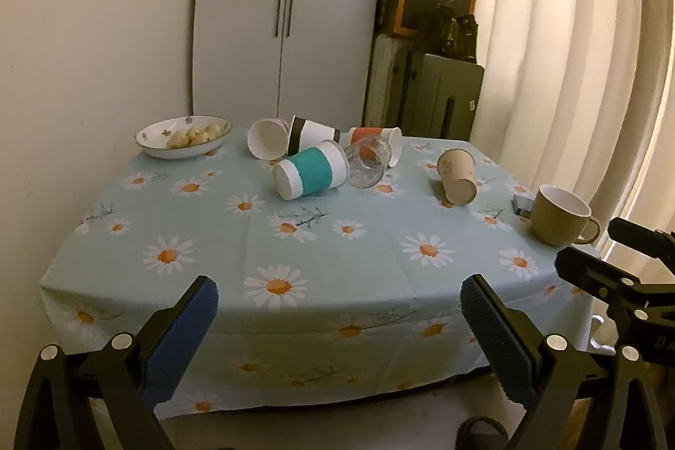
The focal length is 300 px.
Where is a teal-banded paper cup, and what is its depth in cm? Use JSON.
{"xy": [319, 168], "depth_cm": 41.5}
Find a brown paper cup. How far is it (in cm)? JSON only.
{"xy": [455, 165], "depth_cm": 46.8}
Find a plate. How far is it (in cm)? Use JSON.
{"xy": [152, 139], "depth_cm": 54.2}
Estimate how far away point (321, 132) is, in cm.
54.5
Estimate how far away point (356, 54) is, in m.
1.597
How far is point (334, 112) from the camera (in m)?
1.750
